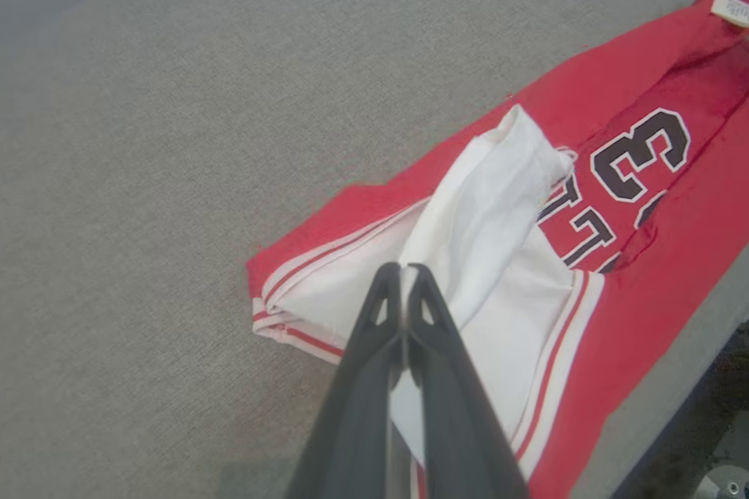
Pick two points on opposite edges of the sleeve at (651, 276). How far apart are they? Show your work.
Physical span ≈ 5.6 cm
Edge pixels: (622, 254), (695, 309)
Span in pixels = √((695 − 622)² + (309 − 254)²) = 91 px
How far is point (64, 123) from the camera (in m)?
0.223
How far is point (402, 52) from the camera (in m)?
0.255
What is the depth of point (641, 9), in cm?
30.0
